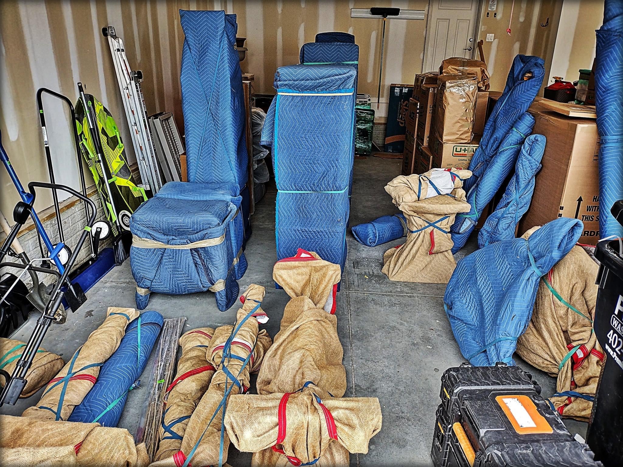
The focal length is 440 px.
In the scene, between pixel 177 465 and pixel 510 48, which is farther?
pixel 510 48

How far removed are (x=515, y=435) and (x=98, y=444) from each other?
1376 millimetres

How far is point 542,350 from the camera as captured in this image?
2352mm

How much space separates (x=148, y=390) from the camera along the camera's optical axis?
2.23 meters

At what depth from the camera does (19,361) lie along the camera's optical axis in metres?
1.83

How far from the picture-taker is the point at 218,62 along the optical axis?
3.24m

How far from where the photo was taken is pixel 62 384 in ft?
6.61

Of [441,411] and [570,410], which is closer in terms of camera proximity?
[441,411]

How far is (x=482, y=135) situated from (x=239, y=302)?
2618mm

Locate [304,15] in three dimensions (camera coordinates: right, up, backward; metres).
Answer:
(-0.13, 3.67, -7.39)

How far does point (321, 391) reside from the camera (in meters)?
1.82

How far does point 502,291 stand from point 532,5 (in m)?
6.87

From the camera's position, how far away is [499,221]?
347cm

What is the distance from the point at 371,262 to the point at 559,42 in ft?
13.2

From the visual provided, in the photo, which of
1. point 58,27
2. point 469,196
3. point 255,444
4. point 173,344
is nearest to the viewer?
point 255,444

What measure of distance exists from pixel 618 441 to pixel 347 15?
24.5 feet

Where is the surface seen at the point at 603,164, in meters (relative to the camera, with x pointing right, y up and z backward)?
(1.80, 0.43, -2.71)

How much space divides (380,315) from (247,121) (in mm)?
2246

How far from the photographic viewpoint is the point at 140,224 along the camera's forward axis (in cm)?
273

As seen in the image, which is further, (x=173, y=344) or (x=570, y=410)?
(x=173, y=344)

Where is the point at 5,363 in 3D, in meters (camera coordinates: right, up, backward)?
(-1.47, -0.62, -2.10)

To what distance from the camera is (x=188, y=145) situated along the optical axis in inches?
133

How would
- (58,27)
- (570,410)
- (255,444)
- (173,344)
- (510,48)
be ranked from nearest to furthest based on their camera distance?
(255,444), (570,410), (173,344), (58,27), (510,48)
